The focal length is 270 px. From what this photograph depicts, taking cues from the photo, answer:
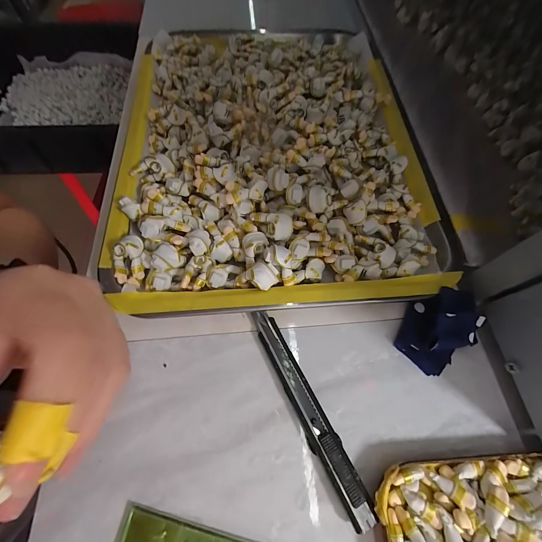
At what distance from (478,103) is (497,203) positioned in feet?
0.423

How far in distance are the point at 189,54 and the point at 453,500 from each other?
43.9cm

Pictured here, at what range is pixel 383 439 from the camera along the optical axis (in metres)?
0.165

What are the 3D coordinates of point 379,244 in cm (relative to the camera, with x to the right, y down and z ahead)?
(8.1, -1.9, 20.1)

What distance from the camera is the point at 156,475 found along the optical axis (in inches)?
6.06

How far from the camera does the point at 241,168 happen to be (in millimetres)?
215

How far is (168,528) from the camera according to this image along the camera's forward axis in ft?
0.462

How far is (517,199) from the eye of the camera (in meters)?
0.216

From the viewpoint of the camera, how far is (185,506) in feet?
0.487

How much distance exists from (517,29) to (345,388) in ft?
1.505

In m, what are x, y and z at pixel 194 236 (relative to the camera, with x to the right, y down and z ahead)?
(-0.054, -0.024, 0.189)

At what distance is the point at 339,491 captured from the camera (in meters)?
0.147

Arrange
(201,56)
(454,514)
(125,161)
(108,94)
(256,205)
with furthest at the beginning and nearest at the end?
(108,94), (201,56), (125,161), (256,205), (454,514)

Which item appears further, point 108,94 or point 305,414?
point 108,94

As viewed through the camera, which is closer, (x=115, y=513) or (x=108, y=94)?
(x=115, y=513)

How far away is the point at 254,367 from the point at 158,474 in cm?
7.9

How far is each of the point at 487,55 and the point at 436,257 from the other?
0.874 feet

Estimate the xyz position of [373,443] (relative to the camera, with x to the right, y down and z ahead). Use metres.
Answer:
(0.063, 0.105, 0.164)

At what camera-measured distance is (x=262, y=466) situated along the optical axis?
0.516ft

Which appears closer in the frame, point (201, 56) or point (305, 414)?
point (305, 414)

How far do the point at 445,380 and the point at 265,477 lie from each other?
0.130 m

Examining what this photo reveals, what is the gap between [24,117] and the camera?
65.3cm

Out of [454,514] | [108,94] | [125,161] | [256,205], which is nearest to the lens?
[454,514]
